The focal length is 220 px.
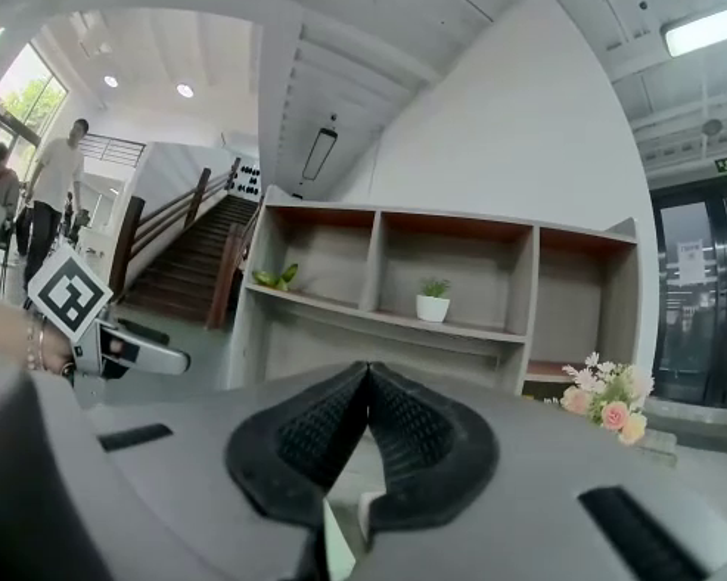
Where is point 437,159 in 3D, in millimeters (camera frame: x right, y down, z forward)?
(442, -770, 1137)

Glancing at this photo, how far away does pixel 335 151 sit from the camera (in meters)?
2.620

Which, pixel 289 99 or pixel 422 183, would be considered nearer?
pixel 422 183

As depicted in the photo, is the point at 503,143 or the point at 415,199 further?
the point at 415,199

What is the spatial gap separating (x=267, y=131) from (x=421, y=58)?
1.932 meters

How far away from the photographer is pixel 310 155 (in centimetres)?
225.9

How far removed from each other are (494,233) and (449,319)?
22.0 cm

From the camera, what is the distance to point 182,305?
2.437 meters

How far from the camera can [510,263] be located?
1.481 ft

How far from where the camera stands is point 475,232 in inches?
17.22

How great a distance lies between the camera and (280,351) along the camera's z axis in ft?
2.051

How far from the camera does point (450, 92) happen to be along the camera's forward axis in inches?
41.59

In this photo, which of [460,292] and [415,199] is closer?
[460,292]

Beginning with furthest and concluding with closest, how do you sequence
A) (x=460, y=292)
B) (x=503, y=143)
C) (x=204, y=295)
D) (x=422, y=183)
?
(x=204, y=295), (x=422, y=183), (x=503, y=143), (x=460, y=292)

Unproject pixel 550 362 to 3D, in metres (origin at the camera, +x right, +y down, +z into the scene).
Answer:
(0.430, 0.182, 0.421)

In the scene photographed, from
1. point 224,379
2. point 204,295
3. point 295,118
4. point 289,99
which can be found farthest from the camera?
point 204,295

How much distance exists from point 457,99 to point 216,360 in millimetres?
2660

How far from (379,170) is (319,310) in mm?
1839

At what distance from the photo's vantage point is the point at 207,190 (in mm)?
3810

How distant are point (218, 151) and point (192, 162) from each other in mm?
1229

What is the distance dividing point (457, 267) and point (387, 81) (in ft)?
6.462

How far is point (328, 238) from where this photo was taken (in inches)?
23.74

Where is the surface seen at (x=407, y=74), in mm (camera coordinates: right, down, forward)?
(358, -1771, 1298)
